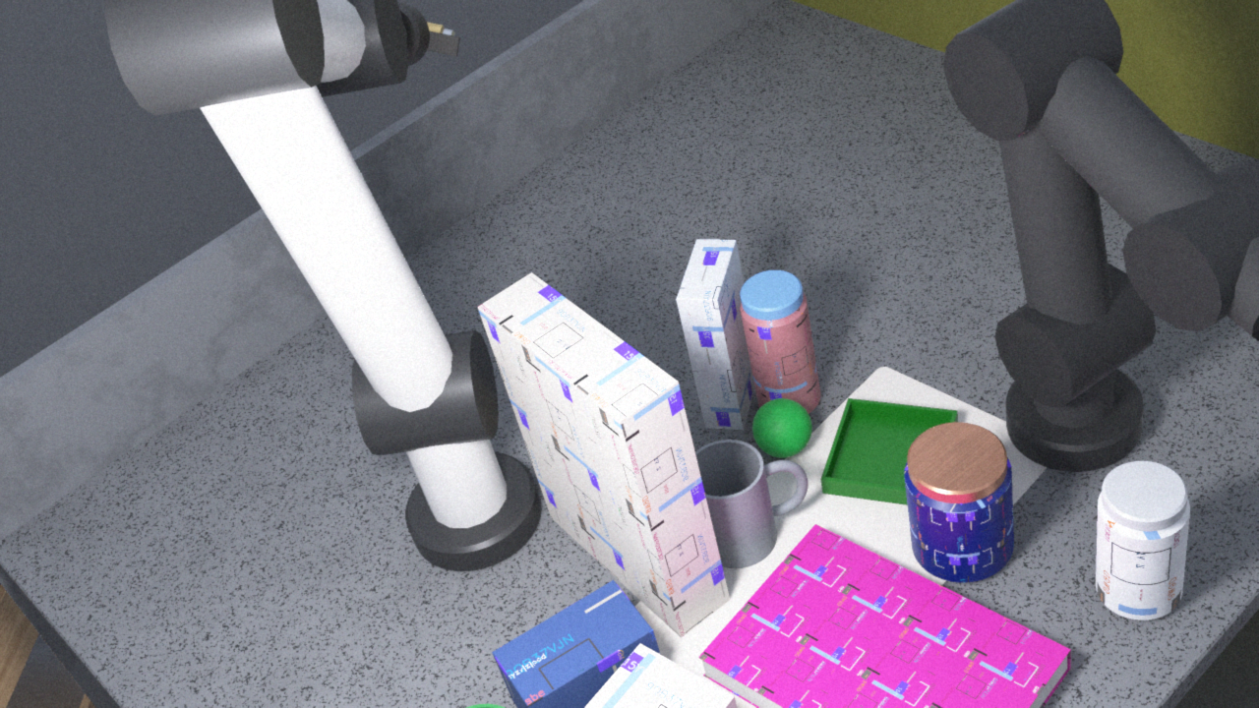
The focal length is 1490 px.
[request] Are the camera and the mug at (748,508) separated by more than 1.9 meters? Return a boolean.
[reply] false
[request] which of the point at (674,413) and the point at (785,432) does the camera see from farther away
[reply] point at (785,432)
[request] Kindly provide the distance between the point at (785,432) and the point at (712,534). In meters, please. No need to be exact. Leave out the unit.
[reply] 0.2
